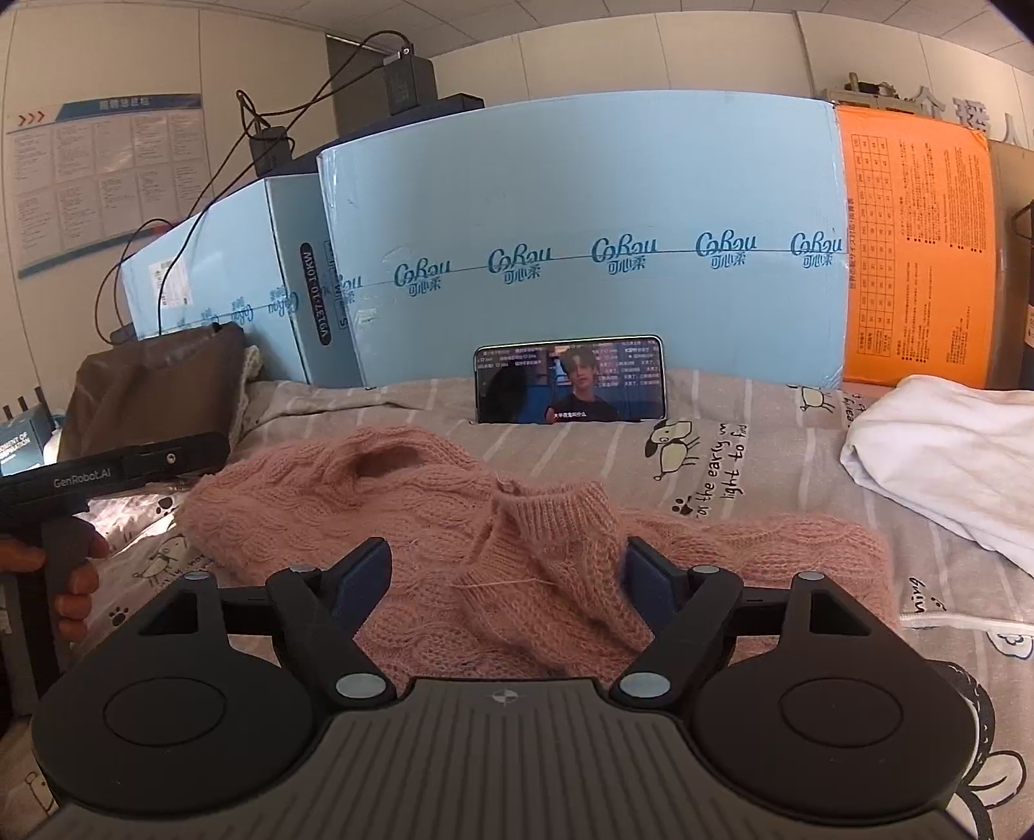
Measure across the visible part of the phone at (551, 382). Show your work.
Real size ≈ 15.9 cm
Edge pixels: (475, 386), (664, 377)
Apparent size = √((664 - 475)² + (386 - 377)²) = 189 px
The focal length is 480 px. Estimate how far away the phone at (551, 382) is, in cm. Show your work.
Depth = focal length · real size / apparent size = 480 · 15.9 / 189 = 40.4 cm
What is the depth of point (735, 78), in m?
2.652
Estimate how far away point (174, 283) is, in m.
0.549
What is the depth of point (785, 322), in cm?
35.6
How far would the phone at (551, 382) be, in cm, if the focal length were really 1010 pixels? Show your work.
Depth = focal length · real size / apparent size = 1010 · 15.9 / 189 = 85.0 cm
